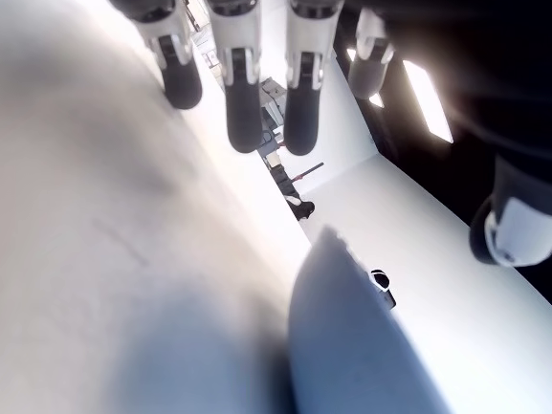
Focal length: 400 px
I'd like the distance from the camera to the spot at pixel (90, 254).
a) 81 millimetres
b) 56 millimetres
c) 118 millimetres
b) 56 millimetres
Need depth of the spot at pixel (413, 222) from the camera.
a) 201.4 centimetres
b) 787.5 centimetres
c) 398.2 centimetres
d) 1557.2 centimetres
c) 398.2 centimetres
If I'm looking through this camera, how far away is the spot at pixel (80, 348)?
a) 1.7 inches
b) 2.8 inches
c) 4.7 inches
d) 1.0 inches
a) 1.7 inches
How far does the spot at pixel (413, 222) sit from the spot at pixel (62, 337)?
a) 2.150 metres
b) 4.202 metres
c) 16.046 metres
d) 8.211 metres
b) 4.202 metres
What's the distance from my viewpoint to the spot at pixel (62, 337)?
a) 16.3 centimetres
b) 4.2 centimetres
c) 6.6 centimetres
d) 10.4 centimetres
b) 4.2 centimetres
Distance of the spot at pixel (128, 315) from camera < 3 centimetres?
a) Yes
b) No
b) No
